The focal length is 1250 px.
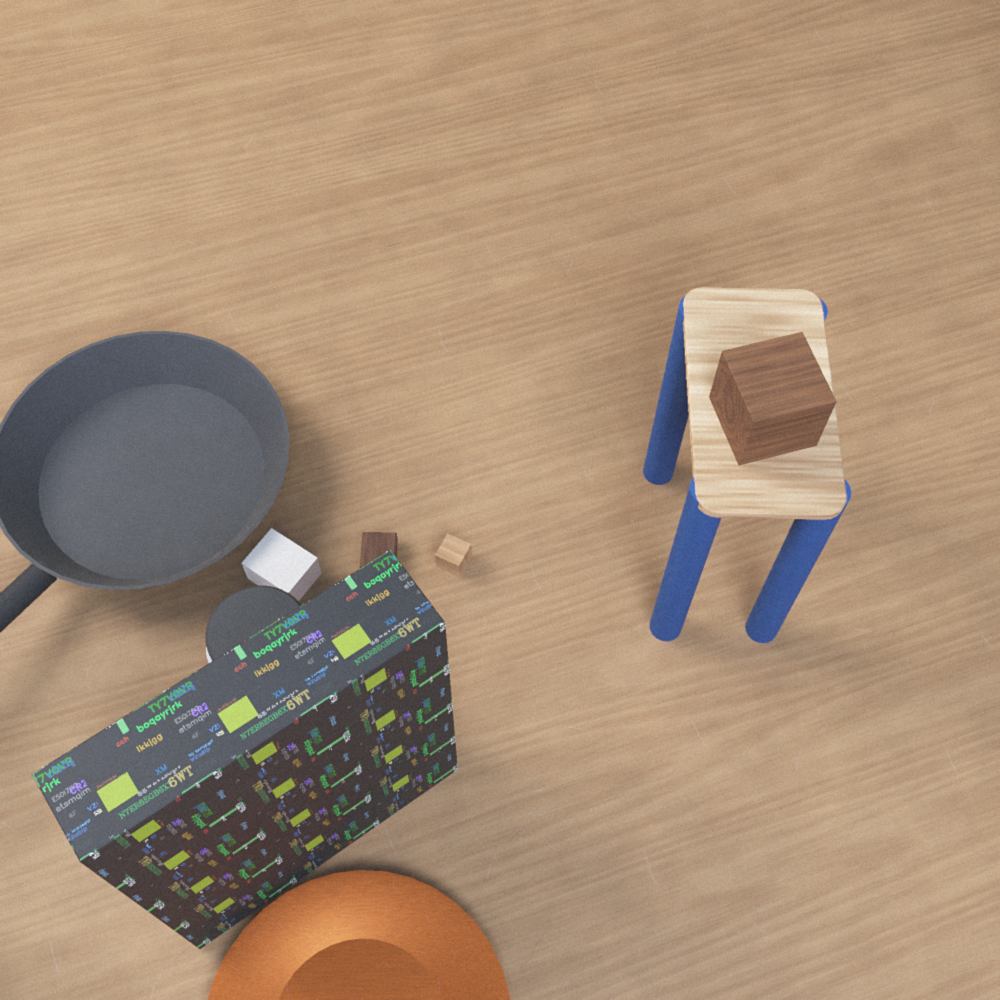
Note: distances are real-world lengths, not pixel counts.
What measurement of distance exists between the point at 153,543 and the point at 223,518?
0.193ft

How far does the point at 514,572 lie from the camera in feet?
3.30

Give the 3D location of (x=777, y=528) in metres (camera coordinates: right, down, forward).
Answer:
(0.228, 0.023, 1.026)

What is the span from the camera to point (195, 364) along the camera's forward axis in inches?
42.12

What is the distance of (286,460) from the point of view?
1002 millimetres

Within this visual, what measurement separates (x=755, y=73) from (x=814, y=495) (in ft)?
2.14

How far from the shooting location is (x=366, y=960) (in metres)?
0.86

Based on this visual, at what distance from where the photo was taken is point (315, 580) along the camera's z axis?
1.00m

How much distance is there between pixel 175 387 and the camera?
1.08 m

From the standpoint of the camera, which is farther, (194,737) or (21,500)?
(21,500)

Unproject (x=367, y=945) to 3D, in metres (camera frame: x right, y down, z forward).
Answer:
(-0.092, 0.309, 0.868)

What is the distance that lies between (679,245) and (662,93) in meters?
0.19

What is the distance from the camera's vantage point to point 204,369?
1.07 meters

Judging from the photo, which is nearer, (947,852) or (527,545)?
(947,852)

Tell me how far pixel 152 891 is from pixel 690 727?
0.42 metres

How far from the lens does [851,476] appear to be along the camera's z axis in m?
1.05

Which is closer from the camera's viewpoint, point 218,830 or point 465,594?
point 218,830

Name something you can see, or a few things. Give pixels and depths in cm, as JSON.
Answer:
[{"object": "cube", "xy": [771, 398], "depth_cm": 75.0}, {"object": "box", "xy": [265, 756], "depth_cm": 66.3}]
